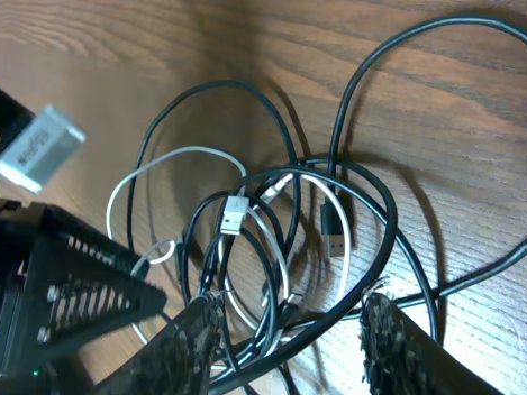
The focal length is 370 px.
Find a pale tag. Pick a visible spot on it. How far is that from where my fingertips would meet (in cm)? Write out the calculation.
Where the fingertips would meet: at (276, 334), depth ≈ 9.5 cm
Pale tag: at (39, 146), depth ≈ 18.0 cm
Ahead = object depth − fingertip depth = 18.0 − 9.5 = 8.5 cm
Right of the fingertips ≈ -11.8 cm
Down from the fingertips ≈ -6.2 cm
Distance = √(ahead² + right² + down²) = √(8.5² + (-11.8)² + (-6.2)²) = 15.8 cm
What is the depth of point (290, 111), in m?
0.24
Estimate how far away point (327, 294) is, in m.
0.22
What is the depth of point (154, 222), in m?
0.34
